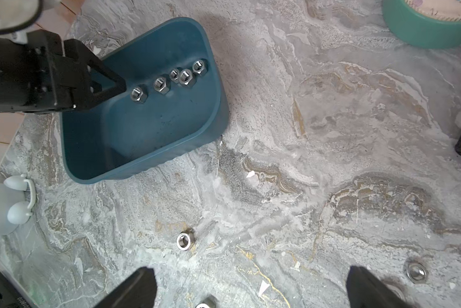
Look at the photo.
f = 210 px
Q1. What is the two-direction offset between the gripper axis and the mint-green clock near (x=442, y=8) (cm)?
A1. 20.6 cm right; 12.1 cm up

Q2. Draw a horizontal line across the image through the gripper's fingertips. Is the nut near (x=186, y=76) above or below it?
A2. above

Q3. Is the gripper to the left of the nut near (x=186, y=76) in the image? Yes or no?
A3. no

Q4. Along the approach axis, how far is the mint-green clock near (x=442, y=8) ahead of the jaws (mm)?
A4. ~215 mm

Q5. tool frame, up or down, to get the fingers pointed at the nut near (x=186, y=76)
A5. up

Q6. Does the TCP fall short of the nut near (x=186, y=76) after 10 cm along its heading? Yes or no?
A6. yes

